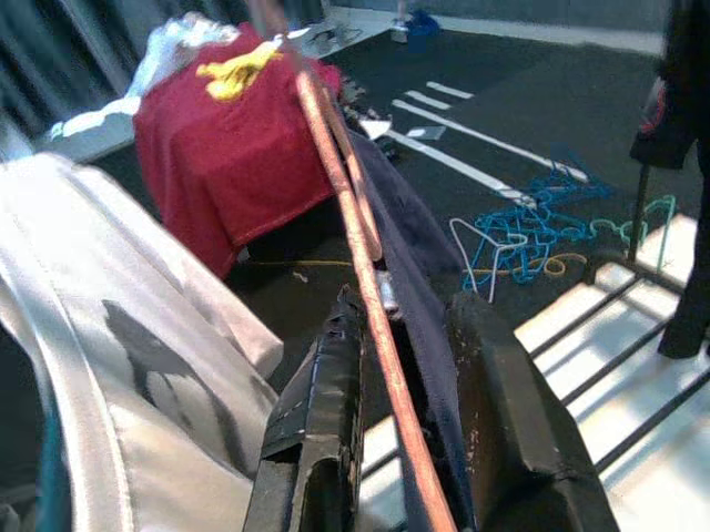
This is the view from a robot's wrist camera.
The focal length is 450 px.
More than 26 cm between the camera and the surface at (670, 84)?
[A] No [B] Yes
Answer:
[B]
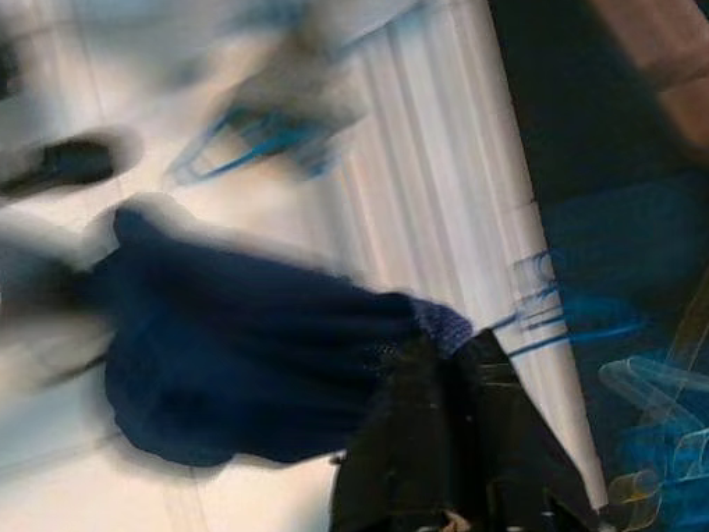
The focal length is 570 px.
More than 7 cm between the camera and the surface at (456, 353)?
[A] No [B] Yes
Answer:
[B]
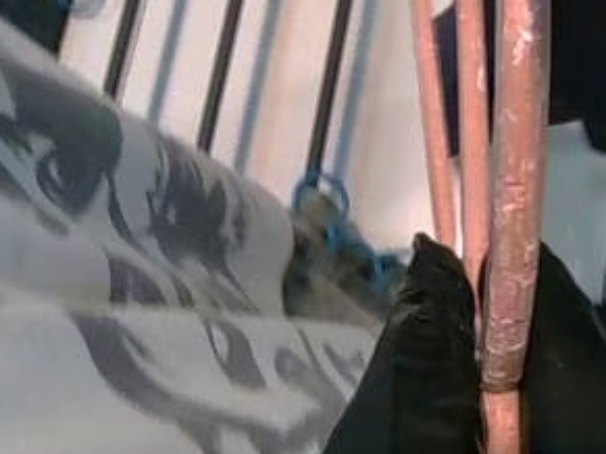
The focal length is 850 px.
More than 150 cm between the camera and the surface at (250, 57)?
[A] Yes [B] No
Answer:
[B]
